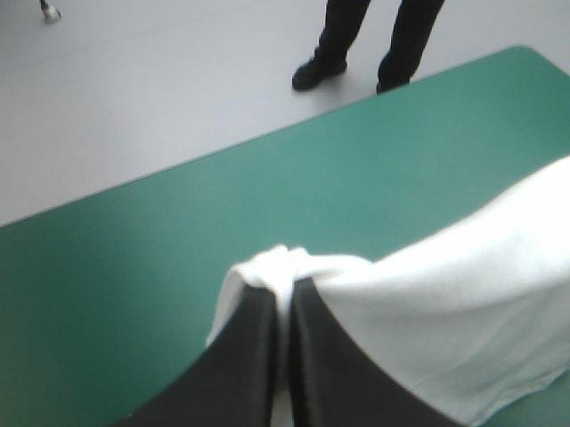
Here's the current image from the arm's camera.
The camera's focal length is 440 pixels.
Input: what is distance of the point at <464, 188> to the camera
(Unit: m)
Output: 0.614 metres.
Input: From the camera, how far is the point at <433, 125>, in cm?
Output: 69.2 centimetres.
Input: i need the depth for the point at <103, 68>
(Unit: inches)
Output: 84.5 inches.
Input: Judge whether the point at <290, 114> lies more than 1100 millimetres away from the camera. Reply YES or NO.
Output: YES.
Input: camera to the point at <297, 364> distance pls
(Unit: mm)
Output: 89 millimetres.
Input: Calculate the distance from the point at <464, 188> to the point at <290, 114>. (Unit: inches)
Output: 54.2 inches.
